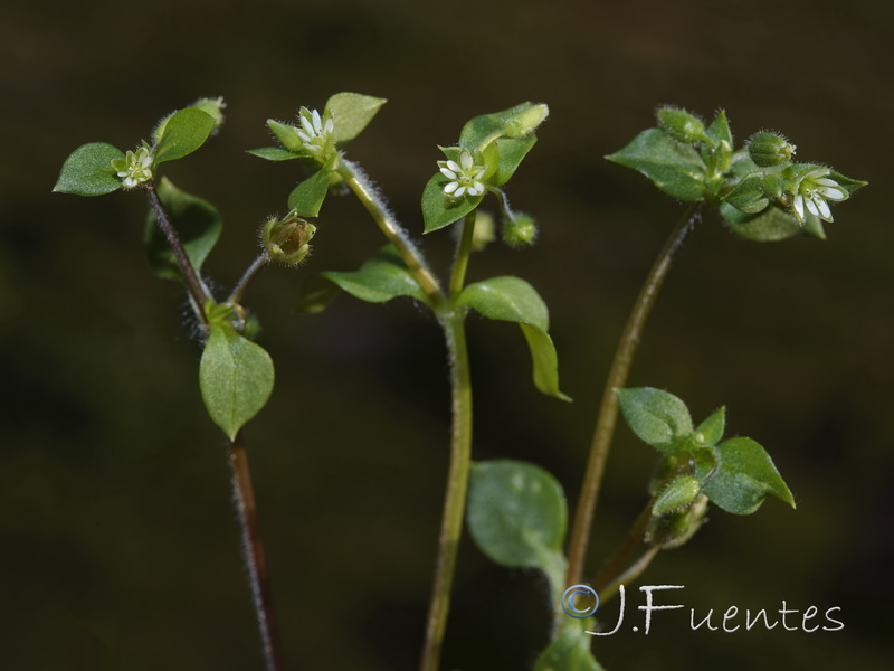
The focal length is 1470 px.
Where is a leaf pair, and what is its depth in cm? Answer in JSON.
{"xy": [703, 454], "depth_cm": 12.6}
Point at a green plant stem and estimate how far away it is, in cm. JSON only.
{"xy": [609, 391], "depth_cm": 13.8}
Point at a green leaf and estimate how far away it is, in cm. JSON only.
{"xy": [365, 282], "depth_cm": 13.1}
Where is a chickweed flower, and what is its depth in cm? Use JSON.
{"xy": [815, 194], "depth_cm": 12.2}
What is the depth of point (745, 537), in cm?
19.2
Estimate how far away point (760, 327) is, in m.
0.204
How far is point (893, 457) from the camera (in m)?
0.193
